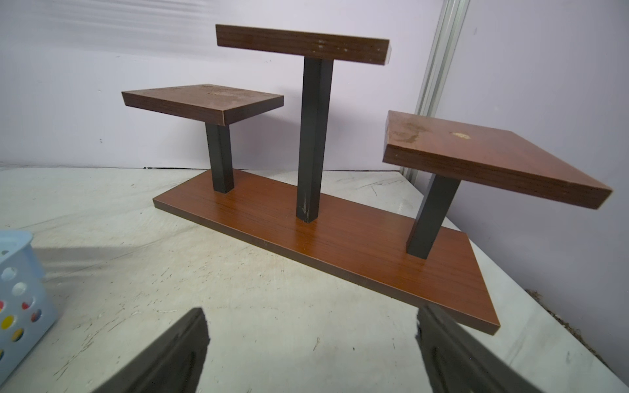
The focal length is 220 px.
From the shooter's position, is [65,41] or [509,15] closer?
[509,15]

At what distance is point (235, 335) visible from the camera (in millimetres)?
207

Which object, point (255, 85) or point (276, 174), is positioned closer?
point (255, 85)

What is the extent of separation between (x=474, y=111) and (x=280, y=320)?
0.44 metres

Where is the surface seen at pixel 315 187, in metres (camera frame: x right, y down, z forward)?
(0.008, -0.007, 0.323)

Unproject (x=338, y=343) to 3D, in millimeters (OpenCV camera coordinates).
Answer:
(27, 133, 208)

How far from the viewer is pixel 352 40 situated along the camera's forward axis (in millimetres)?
169

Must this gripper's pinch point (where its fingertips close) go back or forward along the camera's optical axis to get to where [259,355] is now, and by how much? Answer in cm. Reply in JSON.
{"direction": "forward", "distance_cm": 9.8}

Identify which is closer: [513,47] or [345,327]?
[345,327]

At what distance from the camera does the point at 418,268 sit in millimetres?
281

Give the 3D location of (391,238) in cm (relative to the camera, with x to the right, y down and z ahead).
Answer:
(11.9, 6.3, 32.6)

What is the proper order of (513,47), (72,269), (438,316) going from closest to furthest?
1. (438,316)
2. (72,269)
3. (513,47)

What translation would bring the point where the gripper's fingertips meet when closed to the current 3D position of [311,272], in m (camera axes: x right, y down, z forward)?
(0.000, 0.044, 0.182)

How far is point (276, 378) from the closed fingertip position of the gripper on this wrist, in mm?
129

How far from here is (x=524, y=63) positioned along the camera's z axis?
31.0cm

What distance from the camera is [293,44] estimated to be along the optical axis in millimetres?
184

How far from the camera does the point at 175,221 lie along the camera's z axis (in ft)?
1.10

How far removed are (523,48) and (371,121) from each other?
0.841ft

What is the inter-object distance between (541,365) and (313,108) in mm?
334

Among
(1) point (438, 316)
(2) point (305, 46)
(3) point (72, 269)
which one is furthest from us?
(3) point (72, 269)

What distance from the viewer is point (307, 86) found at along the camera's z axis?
0.853 ft

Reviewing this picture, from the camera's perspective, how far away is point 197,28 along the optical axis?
38.8 cm

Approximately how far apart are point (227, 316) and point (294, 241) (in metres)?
0.12

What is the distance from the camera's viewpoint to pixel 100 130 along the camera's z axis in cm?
43.4

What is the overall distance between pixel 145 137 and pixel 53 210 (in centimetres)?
18.3

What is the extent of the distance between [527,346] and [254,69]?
1.751 ft

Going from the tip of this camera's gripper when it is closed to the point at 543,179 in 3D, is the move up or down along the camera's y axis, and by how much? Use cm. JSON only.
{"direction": "up", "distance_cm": 5.9}
